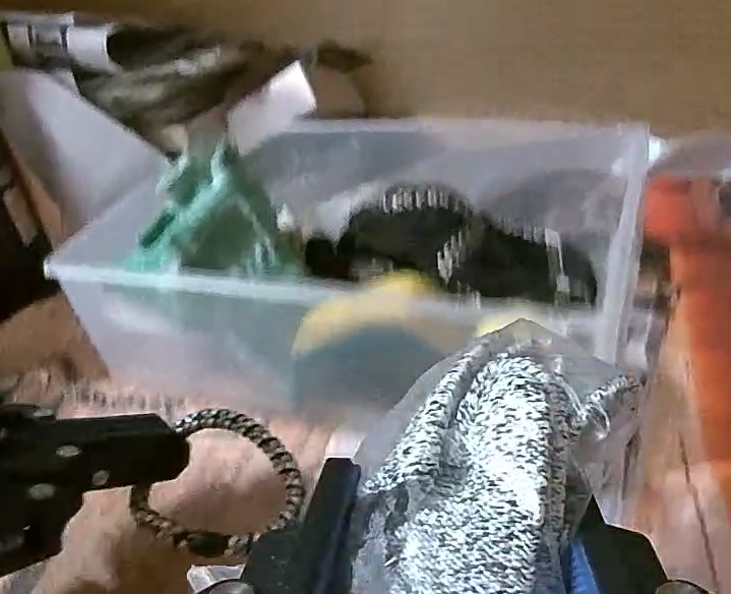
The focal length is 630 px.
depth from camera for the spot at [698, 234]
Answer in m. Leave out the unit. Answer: 0.343
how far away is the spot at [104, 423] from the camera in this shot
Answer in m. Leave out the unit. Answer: 0.187
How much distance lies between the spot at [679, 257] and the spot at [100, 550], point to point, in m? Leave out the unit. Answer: 0.319
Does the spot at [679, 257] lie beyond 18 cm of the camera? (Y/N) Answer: Y
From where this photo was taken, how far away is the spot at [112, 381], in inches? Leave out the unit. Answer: 12.1
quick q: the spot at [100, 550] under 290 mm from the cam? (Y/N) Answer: Y
